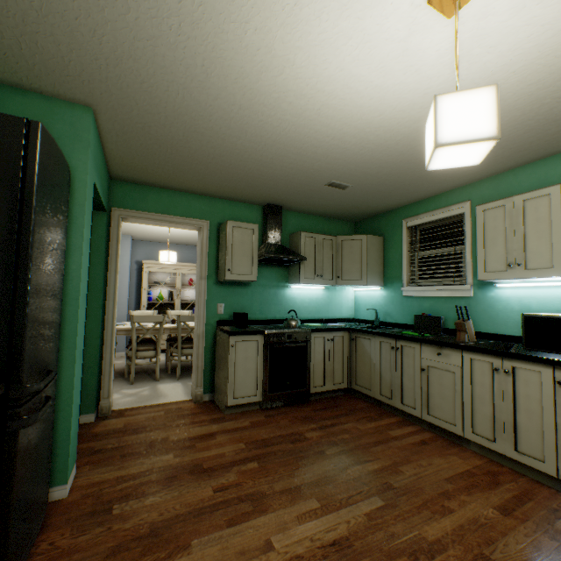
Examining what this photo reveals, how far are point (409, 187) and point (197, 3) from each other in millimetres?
2602

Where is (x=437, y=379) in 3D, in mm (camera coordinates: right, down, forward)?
(1465, 918, 2611)

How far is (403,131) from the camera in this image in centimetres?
207

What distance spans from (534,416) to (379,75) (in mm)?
2466

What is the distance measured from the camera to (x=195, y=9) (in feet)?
4.01

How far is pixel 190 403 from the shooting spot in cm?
328

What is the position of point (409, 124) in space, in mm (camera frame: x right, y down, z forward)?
(915, -1107, 1985)

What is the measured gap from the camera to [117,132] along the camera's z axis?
7.11 ft

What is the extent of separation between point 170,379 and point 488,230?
4.34 metres

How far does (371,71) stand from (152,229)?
15.7 ft

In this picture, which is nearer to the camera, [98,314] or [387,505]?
[387,505]

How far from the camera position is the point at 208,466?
6.80 ft

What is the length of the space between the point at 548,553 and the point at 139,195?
4140 millimetres

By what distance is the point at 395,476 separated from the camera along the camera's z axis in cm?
201

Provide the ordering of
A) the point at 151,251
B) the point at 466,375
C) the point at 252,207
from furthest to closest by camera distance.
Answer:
the point at 151,251
the point at 252,207
the point at 466,375

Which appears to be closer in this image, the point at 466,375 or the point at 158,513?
the point at 158,513

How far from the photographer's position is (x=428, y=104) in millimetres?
1786

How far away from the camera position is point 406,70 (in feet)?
5.00

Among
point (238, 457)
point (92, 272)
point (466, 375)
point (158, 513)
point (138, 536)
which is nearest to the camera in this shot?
point (138, 536)

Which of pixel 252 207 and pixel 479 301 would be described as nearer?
pixel 479 301

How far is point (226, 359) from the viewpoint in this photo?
304 centimetres

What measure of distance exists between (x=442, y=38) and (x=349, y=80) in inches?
18.2

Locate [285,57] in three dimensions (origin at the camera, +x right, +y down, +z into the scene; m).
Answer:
(0.03, -1.16, 1.46)
